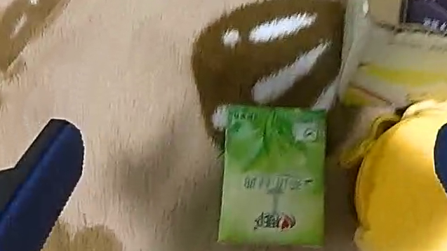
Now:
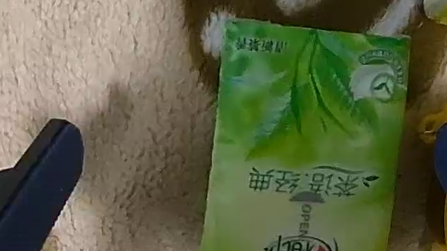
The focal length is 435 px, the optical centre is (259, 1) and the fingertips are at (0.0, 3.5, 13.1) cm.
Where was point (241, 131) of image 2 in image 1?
[238, 158]
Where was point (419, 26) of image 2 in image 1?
[337, 107]
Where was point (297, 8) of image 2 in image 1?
[265, 100]
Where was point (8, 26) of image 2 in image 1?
[84, 116]
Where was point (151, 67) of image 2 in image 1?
[183, 137]
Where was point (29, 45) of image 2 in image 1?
[102, 127]
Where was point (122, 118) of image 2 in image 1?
[166, 167]
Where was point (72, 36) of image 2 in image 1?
[132, 121]
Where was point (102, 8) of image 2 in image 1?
[150, 104]
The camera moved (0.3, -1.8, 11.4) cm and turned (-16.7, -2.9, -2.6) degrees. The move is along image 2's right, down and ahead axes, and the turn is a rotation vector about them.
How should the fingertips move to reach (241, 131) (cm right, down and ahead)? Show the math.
Match in image 1: (238, 158)
Lens distortion: too large to triangulate
Estimated depth ≈ 10.9 cm
Right of the camera ≈ -0.5 cm
Down from the camera ≈ 3.4 cm
Offset = (right, down, depth) − fingertips = (-0.5, 3.4, 10.9) − (0.0, 3.5, 13.1) = (-0.5, -0.1, -2.2) cm
Between the fingers? yes
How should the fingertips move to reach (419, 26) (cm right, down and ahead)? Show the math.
Match in image 1: (337, 107)
Lens distortion: too large to triangulate
Estimated depth ≈ 14.2 cm
Right of the camera ≈ 5.5 cm
Down from the camera ≈ 0.9 cm
Offset = (right, down, depth) − fingertips = (5.5, 0.9, 14.2) − (0.0, 3.5, 13.1) = (5.5, -2.6, 1.1) cm
Between the fingers? no
